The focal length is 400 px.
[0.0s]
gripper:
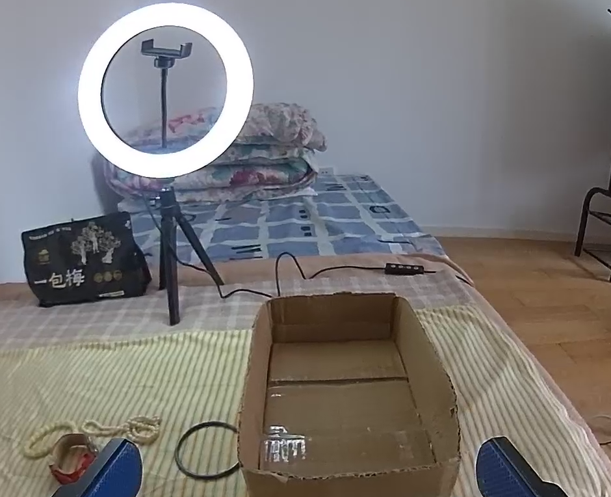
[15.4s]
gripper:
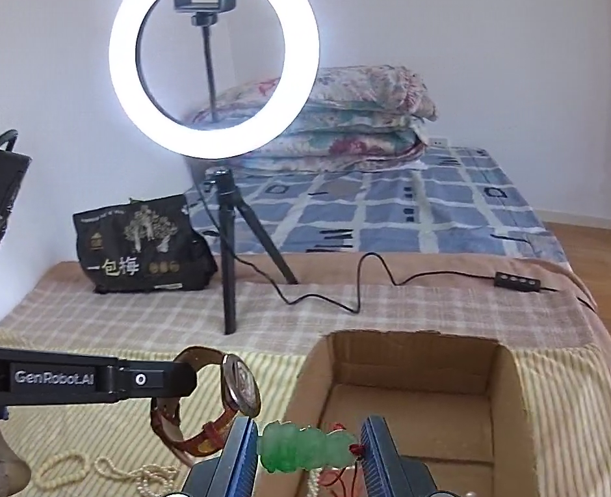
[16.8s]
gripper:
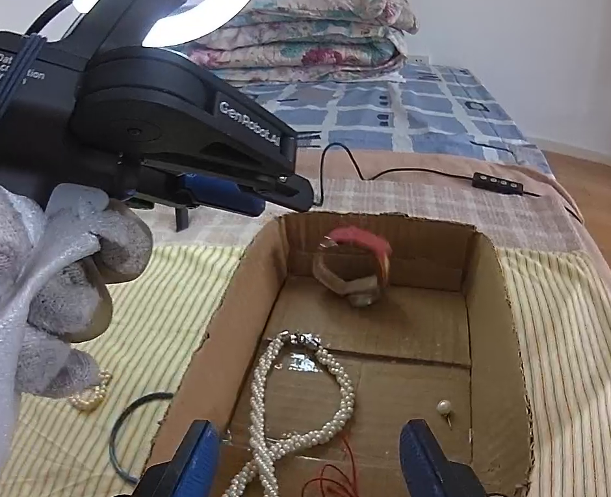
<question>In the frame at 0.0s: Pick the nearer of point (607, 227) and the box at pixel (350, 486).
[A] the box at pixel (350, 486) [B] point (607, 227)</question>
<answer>[A] the box at pixel (350, 486)</answer>
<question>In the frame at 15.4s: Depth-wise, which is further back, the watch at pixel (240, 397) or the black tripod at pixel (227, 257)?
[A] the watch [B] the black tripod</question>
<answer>[B] the black tripod</answer>
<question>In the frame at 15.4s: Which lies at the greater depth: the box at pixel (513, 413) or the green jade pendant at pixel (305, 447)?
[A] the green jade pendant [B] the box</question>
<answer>[B] the box</answer>
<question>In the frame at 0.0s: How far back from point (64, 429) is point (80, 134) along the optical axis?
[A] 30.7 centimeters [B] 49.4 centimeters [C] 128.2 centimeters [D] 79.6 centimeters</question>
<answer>[D] 79.6 centimeters</answer>
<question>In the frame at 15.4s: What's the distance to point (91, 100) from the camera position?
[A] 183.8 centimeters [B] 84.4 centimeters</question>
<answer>[B] 84.4 centimeters</answer>
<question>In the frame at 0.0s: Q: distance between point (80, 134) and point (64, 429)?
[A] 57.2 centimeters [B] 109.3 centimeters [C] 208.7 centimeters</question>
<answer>[B] 109.3 centimeters</answer>
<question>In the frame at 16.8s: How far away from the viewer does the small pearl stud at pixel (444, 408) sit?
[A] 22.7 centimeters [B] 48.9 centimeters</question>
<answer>[A] 22.7 centimeters</answer>
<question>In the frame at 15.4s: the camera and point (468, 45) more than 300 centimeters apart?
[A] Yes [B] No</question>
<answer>[B] No</answer>
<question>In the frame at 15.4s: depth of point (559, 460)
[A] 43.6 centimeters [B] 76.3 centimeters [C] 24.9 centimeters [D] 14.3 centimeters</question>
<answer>[C] 24.9 centimeters</answer>
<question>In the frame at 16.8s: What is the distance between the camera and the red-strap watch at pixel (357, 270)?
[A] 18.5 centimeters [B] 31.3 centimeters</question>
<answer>[B] 31.3 centimeters</answer>
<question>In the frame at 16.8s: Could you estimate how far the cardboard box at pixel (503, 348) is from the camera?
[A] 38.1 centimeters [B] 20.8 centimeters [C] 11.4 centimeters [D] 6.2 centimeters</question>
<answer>[B] 20.8 centimeters</answer>
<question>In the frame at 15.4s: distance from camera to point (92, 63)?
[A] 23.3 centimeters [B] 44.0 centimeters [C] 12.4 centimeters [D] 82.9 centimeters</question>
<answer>[D] 82.9 centimeters</answer>
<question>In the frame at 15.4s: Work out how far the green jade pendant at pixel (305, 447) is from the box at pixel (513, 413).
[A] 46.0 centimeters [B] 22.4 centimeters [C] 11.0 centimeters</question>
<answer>[B] 22.4 centimeters</answer>
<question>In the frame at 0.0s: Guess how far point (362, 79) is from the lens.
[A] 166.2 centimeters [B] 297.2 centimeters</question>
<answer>[A] 166.2 centimeters</answer>
